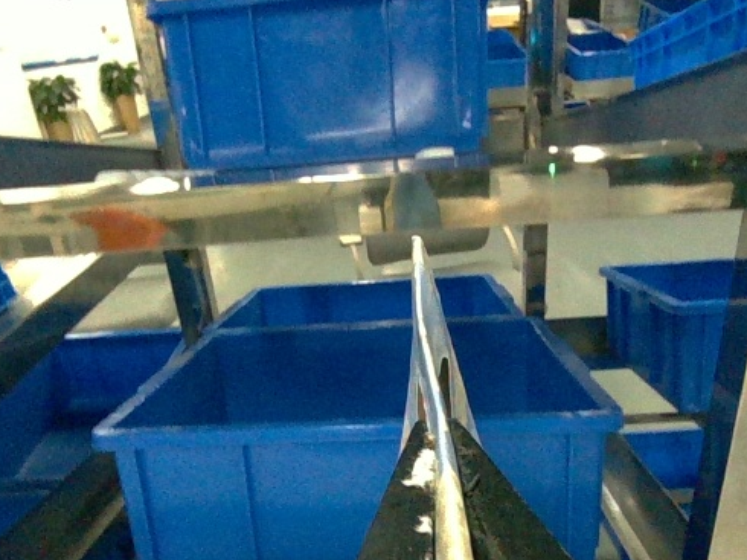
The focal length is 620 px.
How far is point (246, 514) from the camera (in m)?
0.557
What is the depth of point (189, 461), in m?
0.547
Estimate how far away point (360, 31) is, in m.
0.609
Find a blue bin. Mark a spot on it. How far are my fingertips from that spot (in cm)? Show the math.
Where the fingertips would meet: at (439, 441), depth: about 10.0 cm
Blue bin: at (381, 58), depth: about 61.7 cm
Ahead = object depth - fingertip depth = 61.7 - 10.0 = 51.7 cm
Right of the fingertips: about -1.3 cm
Down from the fingertips: about -26.9 cm
Distance = sqrt(ahead^2 + right^2 + down^2) = sqrt(51.7^2 + (-1.3)^2 + (-26.9)^2) = 58.3 cm
